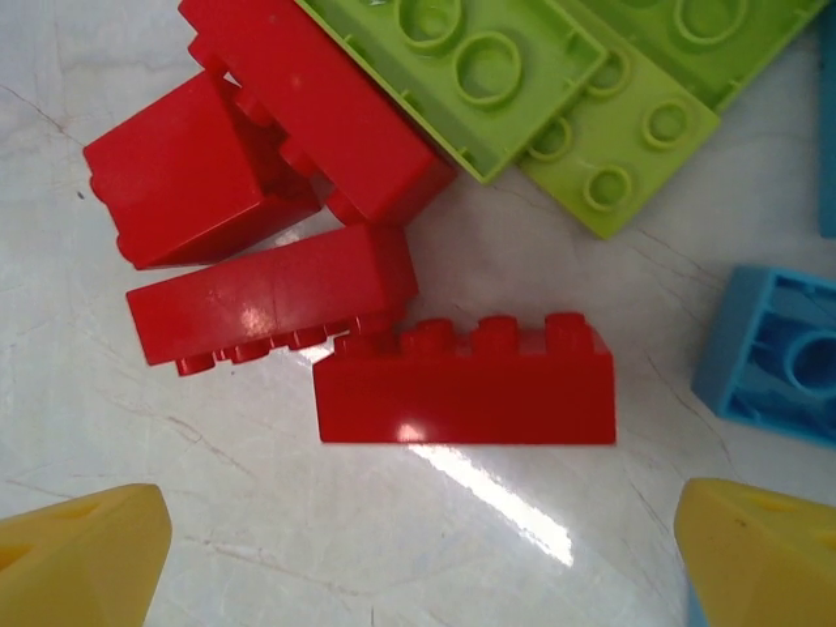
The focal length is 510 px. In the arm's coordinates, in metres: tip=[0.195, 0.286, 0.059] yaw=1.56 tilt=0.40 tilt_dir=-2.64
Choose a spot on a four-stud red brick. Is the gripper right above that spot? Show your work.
Four-stud red brick: at (463, 385)
Spot straight below the gripper: (455, 423)
Error right in the image ≈ 0.006 m
Error up in the image ≈ 0.018 m
Image right, in the arm's axes = (cos(yaw), sin(yaw)) = (cos(1.56), sin(1.56)) = (0.011, 1.000)
Image up, in the arm's axes = (-sin(yaw), cos(yaw)) = (-1.000, 0.011)
Move = error right × image right + error up × image up = 0.006 × (0.011, 1.000) + 0.018 × (-1.000, 0.011) = (-0.018, 0.006) m
Target = tip + move = (0.195, 0.286) + (-0.018, 0.006) = (0.177, 0.292) m
Length of the move = √((-0.018)² + 0.006²) = 0.019 m
Lined up (within 0.02 m)? 0.019 < 0.02, so yes
